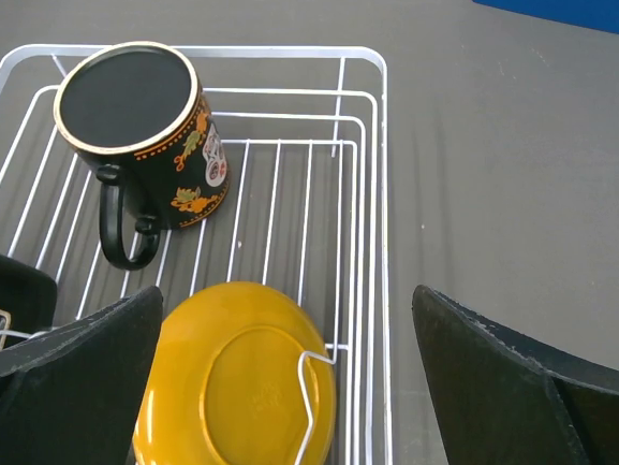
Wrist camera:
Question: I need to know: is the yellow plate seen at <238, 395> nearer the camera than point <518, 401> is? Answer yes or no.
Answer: no

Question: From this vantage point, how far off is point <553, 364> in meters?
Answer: Close to 0.082 meters.

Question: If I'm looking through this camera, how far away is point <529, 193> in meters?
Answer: 0.402 meters.

